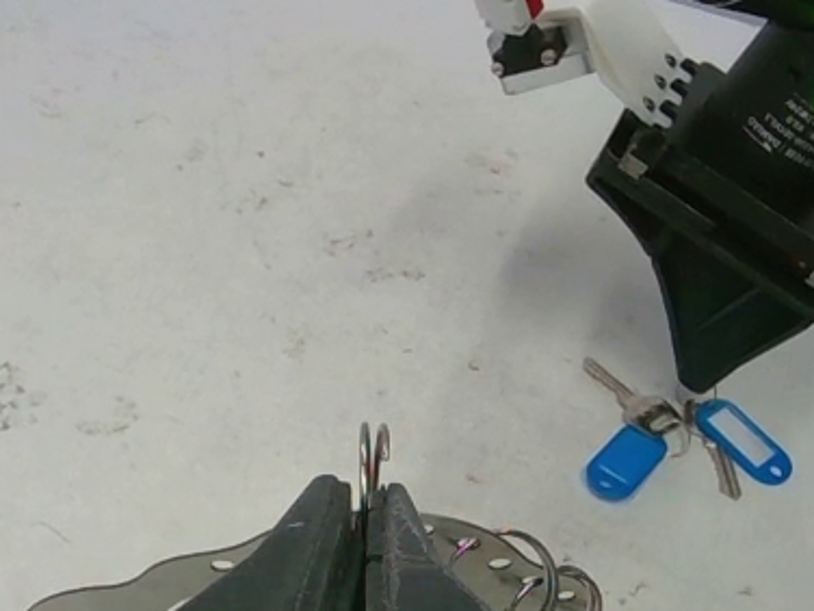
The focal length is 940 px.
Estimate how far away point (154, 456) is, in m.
0.383
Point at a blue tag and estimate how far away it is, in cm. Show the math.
Position in the image: (721, 421)
Edges: (703, 403), (785, 480)
Apparent size = √((785 - 703)² + (480 - 403)²) = 112 px
Physical size ≈ 4.8 cm
Depth = focal length · physical size / apparent size = 940 · 4.8 / 112 = 40.3 cm
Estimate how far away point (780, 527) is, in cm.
39.0
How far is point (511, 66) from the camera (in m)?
0.346
